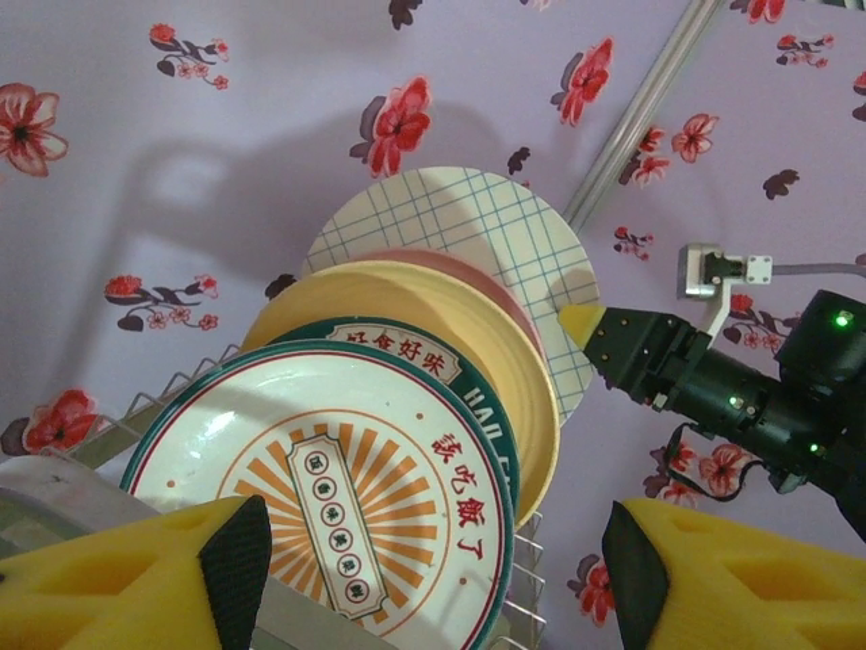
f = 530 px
Which way along the image's horizontal axis does the rack at [31, 522] need to go to meet the pink plate at [435, 257]? Reply with left or right.
right

The rack at [31, 522] doesn't move. Which way, right or left, does the yellow plate at [420, 297] need to travel in the image to reach it?
left

The pink plate at [435, 257] is the goal; which way does the rack at [31, 522] move relative to the camera: farther or closer?
farther

In the camera frame, which vertical direction should the end effector take to move away from the rack at [31, 522]: up or down?
up

To reach where the yellow plate at [420, 297] sits, must the rack at [31, 522] move closer to the camera or farther from the camera?
farther

Against the rack at [31, 522], is the pink plate at [435, 257] down or up in the picture?
up

